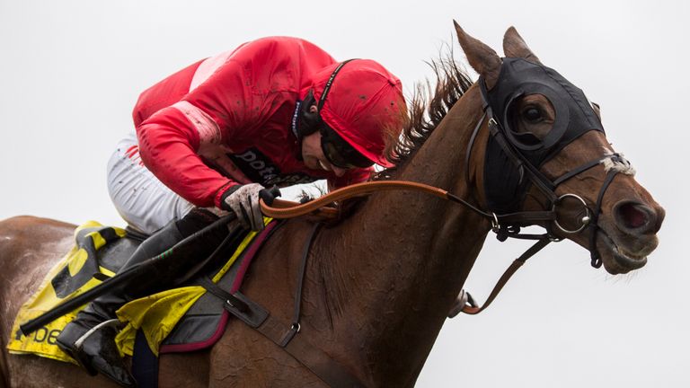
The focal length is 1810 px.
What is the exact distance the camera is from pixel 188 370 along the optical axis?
27.1 feet

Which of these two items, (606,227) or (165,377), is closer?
(606,227)

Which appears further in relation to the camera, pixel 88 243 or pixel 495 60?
pixel 88 243

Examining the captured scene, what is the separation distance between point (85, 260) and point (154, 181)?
2.59 ft

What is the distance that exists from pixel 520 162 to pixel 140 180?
3457mm

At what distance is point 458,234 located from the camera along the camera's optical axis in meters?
7.84

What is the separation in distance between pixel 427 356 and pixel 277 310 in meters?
0.77

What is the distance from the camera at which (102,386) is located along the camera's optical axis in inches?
349

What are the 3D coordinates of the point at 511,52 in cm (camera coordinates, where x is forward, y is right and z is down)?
(830, 77, -65)

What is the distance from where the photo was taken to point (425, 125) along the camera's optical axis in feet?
27.6

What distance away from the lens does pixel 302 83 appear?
31.6 ft

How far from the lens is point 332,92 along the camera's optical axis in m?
9.10

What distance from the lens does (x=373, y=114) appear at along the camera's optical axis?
9.07m

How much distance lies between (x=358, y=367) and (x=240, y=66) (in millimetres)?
1979

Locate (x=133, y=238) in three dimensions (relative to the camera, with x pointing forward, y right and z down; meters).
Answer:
(9.97, -1.17, 0.25)

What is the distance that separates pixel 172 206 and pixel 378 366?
230 centimetres

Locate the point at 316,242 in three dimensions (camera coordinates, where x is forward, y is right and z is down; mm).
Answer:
(8539, -134, 231)

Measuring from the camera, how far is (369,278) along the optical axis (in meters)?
8.06

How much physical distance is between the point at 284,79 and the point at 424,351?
1.96m

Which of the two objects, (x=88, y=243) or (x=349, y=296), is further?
(x=88, y=243)

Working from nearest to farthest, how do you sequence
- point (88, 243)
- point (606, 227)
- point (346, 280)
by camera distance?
point (606, 227) → point (346, 280) → point (88, 243)

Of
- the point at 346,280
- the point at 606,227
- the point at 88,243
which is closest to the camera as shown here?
the point at 606,227

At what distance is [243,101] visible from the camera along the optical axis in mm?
9109
